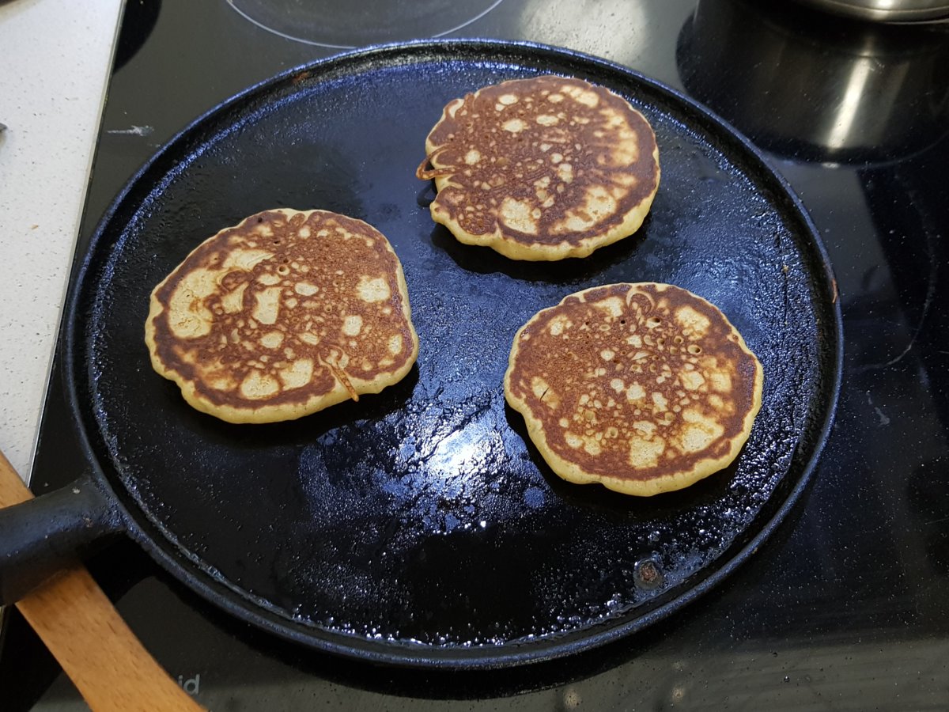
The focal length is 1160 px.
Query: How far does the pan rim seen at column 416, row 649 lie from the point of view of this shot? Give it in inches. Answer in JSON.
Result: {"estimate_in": 15.9}
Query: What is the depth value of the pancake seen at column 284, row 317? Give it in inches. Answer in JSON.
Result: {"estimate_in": 18.0}
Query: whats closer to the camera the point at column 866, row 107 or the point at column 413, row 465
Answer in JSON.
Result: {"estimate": "point at column 413, row 465"}
